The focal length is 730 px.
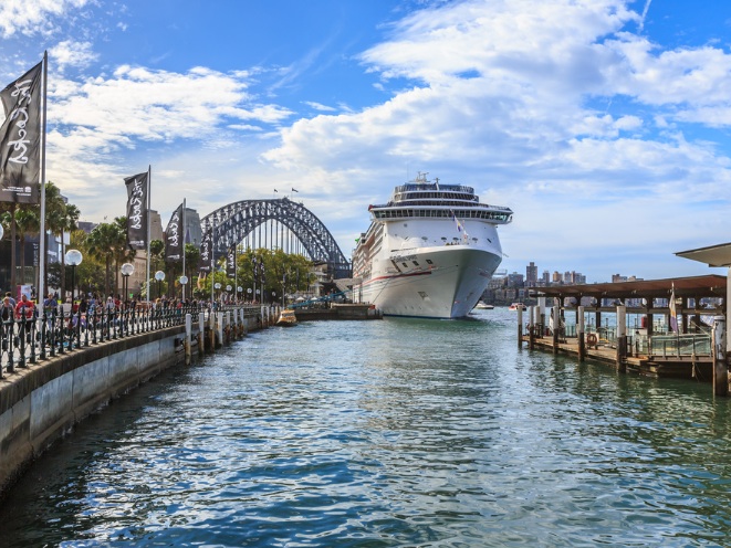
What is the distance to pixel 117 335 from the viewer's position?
1171 inches

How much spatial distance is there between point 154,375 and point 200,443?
54.7 feet

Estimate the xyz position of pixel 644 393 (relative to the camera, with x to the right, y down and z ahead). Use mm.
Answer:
(10800, 4652, 28242)

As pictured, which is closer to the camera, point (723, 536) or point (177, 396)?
point (723, 536)

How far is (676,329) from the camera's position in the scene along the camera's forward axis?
34.6 m

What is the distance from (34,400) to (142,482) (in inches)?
124

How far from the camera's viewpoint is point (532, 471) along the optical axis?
624 inches

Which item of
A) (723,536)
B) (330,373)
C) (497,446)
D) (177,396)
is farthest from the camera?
(330,373)

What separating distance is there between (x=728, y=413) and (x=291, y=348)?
1362 inches

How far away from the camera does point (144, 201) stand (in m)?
39.5

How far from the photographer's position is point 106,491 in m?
14.2

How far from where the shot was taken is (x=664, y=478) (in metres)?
15.2

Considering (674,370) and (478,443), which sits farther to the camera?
(674,370)

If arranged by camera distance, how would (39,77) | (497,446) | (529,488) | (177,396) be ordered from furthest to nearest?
(177,396) → (39,77) → (497,446) → (529,488)

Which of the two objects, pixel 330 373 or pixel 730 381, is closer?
pixel 730 381

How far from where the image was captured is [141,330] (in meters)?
33.9

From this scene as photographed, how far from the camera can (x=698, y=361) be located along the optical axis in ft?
103

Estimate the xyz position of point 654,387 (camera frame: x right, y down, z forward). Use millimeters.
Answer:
(11922, 4685, 30100)

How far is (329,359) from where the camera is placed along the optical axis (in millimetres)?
44126

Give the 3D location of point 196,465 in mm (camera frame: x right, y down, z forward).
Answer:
(-3765, 4270, 16221)

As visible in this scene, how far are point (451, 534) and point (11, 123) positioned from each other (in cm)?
1719

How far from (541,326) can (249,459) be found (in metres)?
40.6

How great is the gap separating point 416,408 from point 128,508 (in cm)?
1304
